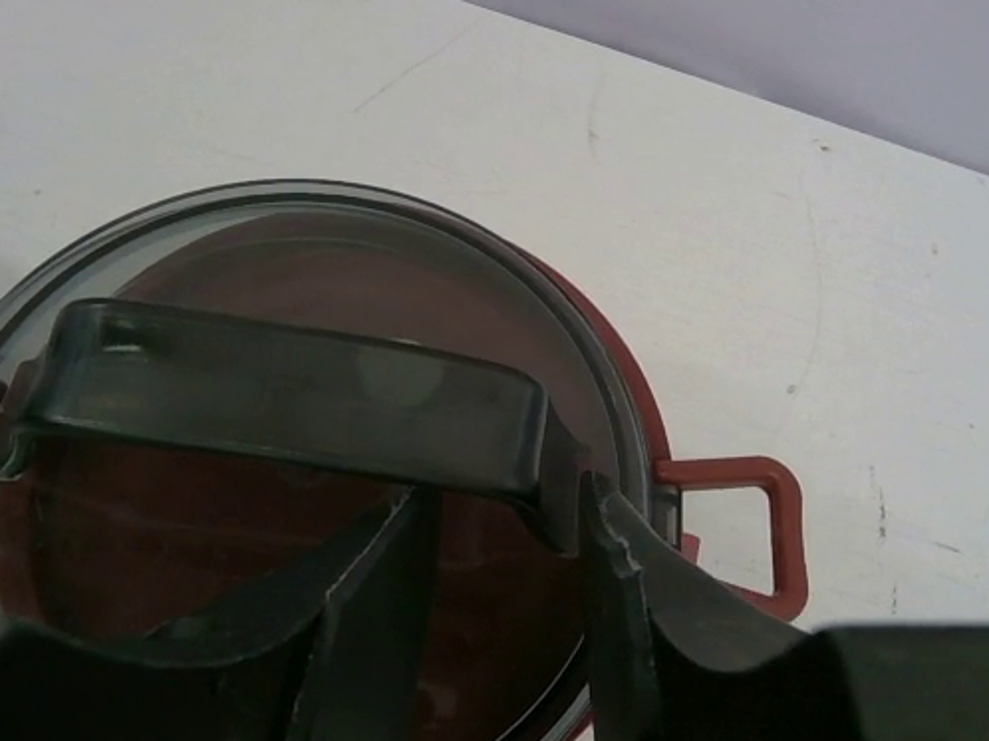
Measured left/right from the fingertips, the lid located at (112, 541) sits 0.074 m left.
